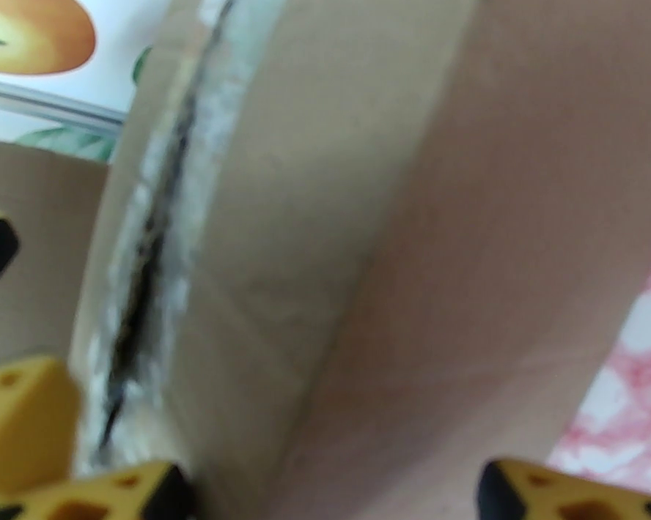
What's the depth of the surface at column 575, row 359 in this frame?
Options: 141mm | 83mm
141mm
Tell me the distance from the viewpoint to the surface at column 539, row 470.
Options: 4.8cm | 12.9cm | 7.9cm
7.9cm
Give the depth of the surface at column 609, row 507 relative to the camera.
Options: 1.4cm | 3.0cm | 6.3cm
6.3cm
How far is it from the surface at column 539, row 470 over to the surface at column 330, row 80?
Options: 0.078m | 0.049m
0.078m
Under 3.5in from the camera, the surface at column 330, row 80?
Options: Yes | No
Yes
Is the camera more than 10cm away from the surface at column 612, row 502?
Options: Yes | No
No
